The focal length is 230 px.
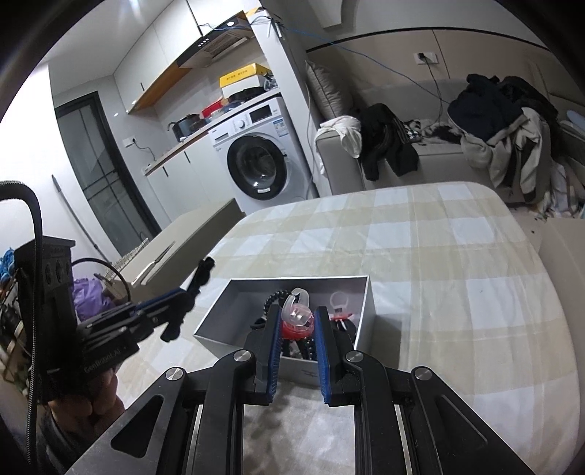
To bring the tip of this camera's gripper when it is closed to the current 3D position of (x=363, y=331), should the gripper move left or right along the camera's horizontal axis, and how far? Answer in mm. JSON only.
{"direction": "right", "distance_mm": 55}

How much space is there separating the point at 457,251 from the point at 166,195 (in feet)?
8.149

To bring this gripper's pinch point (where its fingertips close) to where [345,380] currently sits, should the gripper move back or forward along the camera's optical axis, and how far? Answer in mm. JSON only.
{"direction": "back", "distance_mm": 61}

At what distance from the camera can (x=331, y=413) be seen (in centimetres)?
17.1

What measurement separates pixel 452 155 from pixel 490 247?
84.1cm

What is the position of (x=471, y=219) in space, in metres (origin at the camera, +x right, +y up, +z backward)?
(0.296, 0.060, -0.303)

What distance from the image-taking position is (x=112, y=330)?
0.115m

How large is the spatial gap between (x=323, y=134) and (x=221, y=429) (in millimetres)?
1184

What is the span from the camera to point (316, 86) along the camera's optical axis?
1.070 m

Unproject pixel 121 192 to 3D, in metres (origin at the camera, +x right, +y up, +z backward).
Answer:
(-1.827, 0.627, -1.720)

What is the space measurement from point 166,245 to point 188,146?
4.593ft

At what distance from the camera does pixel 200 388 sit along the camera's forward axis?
0.061 meters

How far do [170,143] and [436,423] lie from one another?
2999 mm

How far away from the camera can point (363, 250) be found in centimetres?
34.9

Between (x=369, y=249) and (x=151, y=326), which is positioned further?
(x=369, y=249)

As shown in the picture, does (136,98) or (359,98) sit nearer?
(359,98)

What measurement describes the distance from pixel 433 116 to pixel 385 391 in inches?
61.93

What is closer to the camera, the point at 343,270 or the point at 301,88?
the point at 343,270

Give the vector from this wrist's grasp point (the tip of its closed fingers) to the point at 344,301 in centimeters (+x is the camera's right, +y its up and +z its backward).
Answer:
(4.7, -1.5, -10.4)

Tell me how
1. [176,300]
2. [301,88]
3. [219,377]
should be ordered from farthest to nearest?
1. [301,88]
2. [176,300]
3. [219,377]

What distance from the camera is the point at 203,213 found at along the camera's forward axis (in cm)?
72.8

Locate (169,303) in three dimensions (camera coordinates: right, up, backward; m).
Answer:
(-0.107, -0.041, -0.161)

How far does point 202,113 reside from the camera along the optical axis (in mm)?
1657

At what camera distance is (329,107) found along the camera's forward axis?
3.765 feet

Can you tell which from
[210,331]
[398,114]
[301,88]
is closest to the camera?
[210,331]

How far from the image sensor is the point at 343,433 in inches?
5.90

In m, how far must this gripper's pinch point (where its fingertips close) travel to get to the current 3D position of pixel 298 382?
0.120
